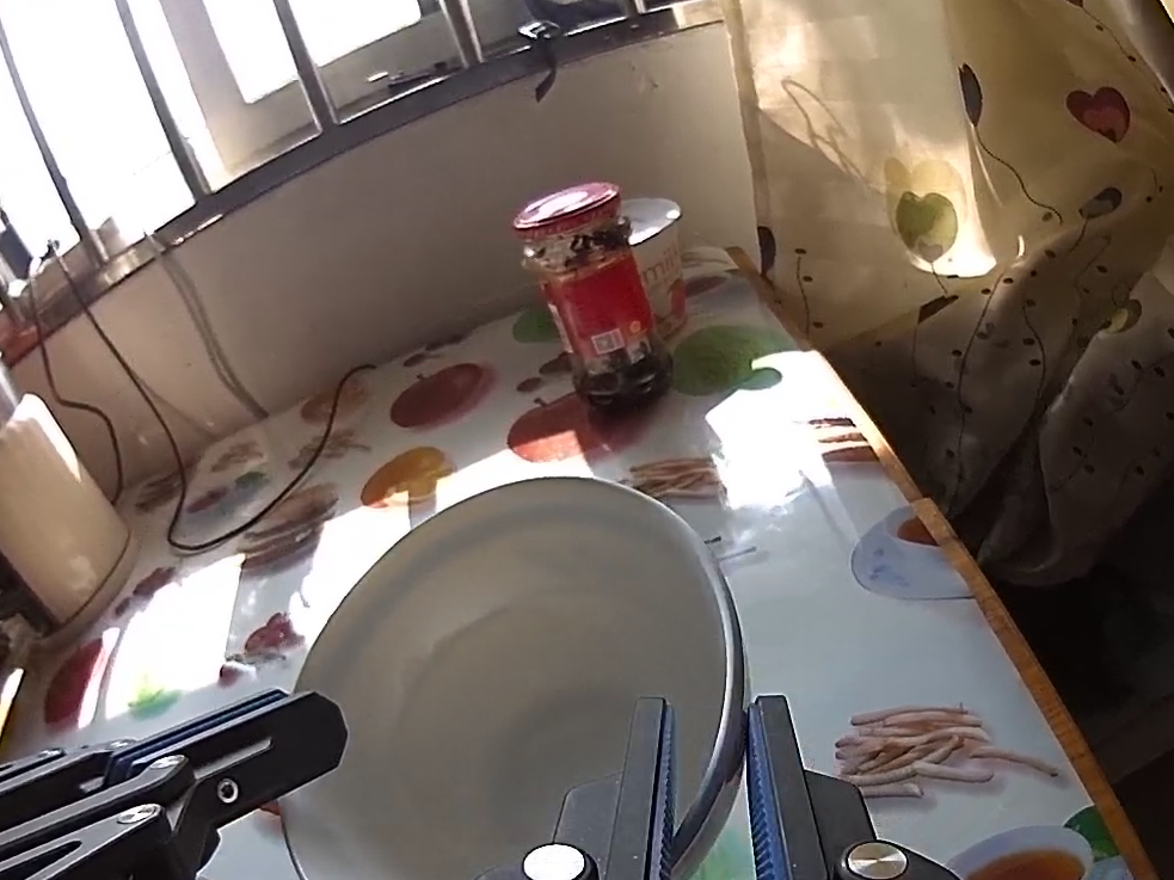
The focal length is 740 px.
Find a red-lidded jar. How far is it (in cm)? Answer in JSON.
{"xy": [570, 232], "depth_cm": 37.9}
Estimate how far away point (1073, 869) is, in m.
0.198
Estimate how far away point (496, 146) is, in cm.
54.9
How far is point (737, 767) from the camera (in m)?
0.118
